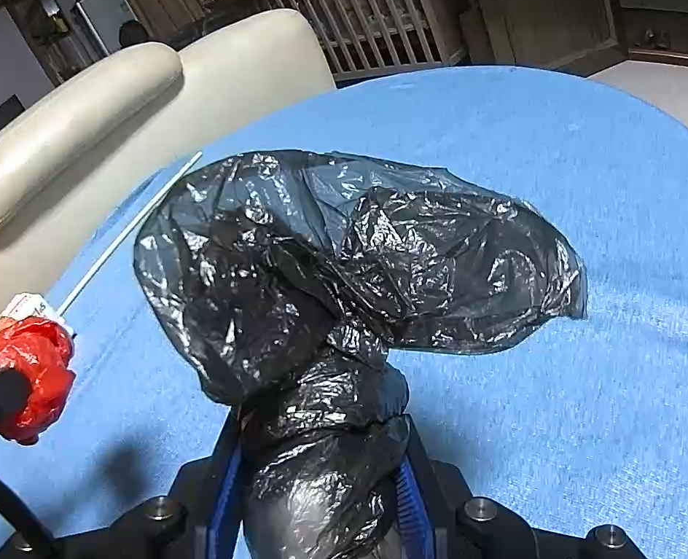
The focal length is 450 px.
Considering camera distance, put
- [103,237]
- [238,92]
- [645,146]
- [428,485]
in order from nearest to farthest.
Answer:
[428,485] < [645,146] < [103,237] < [238,92]

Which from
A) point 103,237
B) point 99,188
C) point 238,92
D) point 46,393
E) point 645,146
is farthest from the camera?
point 238,92

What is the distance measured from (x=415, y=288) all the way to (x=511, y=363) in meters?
0.112

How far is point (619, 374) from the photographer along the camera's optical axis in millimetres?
161

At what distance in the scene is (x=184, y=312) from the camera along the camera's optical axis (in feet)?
0.294

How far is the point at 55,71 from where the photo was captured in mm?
3283

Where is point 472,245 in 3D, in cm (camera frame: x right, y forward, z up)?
(3.0, 10.2, 0.8)

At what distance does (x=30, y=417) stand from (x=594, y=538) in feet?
0.706

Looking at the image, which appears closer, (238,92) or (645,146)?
(645,146)

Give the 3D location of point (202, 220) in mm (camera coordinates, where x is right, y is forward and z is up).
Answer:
(-32, 96, 13)

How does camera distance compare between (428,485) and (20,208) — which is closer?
(428,485)

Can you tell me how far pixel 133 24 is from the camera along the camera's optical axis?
320.6 cm

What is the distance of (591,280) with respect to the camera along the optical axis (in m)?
0.203

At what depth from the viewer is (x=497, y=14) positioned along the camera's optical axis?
1.465 metres

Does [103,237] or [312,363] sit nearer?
[312,363]

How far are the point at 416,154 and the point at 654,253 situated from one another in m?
0.217

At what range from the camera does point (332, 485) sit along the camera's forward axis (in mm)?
90

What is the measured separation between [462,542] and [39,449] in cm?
32.0

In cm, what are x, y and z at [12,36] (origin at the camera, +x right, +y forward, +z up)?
(-298.9, 282.6, 233.0)

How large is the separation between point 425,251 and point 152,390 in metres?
0.228

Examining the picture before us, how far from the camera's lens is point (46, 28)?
10.010ft

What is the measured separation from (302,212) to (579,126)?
314 mm

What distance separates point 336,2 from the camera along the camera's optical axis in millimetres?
1839
